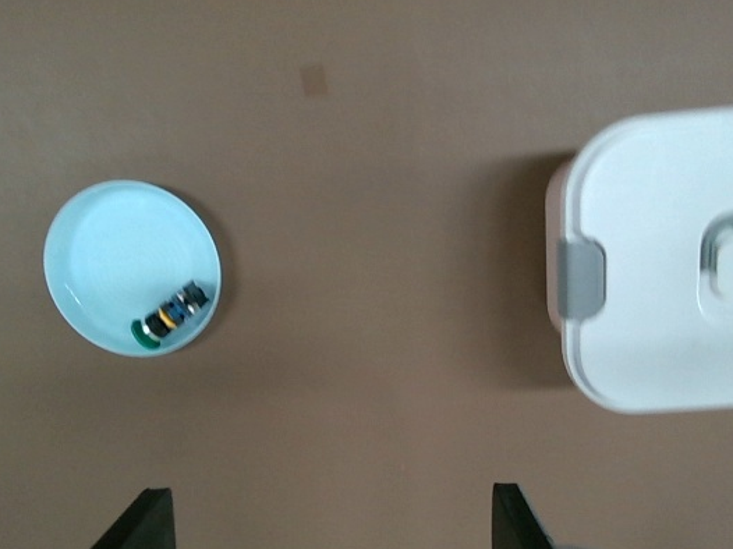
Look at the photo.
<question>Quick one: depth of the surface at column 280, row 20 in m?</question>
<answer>Roughly 0.535 m</answer>
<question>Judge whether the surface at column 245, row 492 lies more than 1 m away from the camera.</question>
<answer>Nope</answer>
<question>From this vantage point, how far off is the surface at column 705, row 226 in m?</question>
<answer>Roughly 0.413 m</answer>
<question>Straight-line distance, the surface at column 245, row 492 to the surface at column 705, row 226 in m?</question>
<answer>Roughly 0.545 m</answer>
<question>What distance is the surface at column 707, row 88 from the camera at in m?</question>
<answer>Roughly 0.541 m</answer>
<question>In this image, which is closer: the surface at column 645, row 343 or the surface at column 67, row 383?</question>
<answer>The surface at column 645, row 343</answer>
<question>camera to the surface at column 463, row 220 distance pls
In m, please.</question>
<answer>Roughly 0.568 m</answer>
